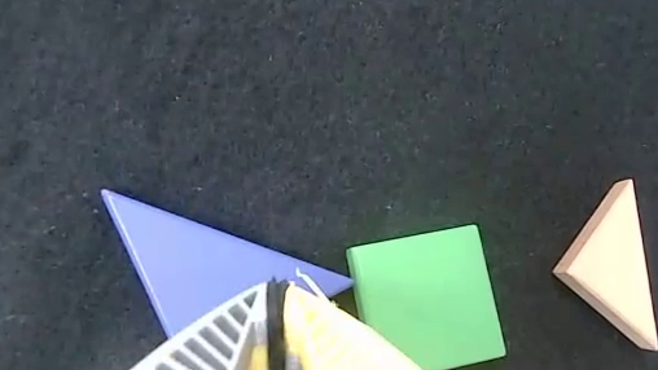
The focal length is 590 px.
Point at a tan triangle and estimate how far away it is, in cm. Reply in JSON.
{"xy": [614, 265], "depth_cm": 16.3}
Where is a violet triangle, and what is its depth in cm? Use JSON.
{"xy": [185, 258], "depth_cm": 14.4}
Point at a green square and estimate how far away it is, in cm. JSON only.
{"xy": [426, 298], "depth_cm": 15.0}
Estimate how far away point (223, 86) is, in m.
0.16
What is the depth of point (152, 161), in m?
0.15
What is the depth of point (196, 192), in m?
0.15
